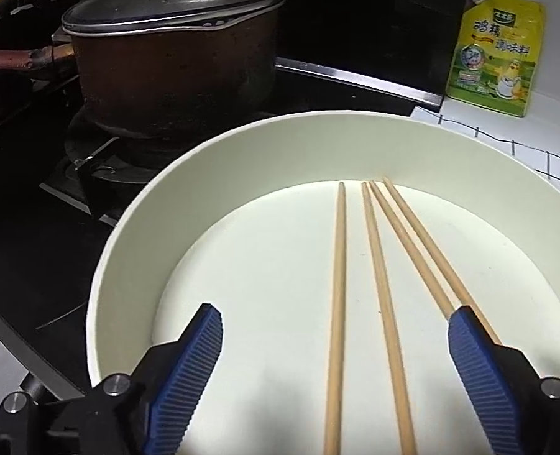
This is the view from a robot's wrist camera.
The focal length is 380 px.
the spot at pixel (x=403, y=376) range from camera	7.2 inches.
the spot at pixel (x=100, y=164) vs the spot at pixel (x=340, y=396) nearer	The spot at pixel (x=340, y=396).
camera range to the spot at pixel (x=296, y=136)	10.4 inches.
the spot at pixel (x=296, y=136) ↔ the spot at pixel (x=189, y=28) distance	4.2 inches.
